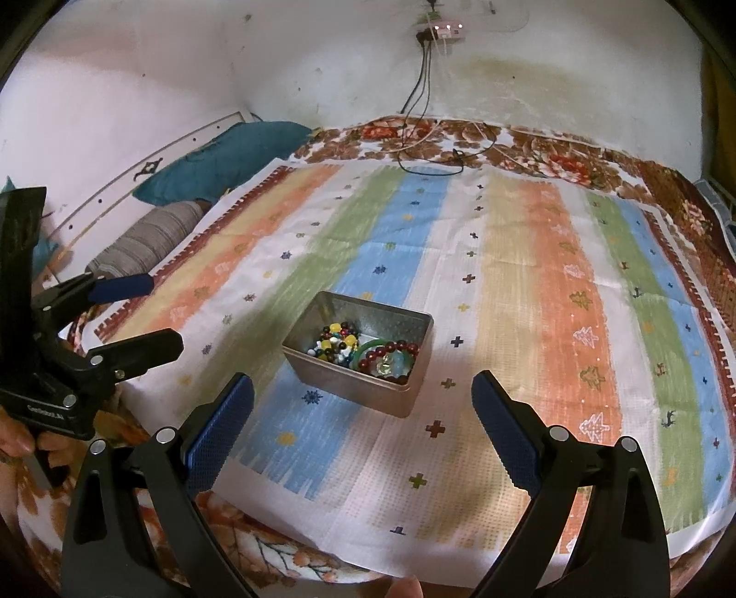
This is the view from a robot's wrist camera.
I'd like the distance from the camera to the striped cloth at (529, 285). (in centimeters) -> Approximately 37.4 centimeters
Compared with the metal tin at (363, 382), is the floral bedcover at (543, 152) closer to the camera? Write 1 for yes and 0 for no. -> 0
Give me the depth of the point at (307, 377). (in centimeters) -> Approximately 30.4 centimeters
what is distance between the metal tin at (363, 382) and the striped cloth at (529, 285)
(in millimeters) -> Approximately 290 millimeters
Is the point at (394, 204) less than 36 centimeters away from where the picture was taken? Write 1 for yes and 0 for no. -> 0
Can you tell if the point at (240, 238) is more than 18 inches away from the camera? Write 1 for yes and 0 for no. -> 1
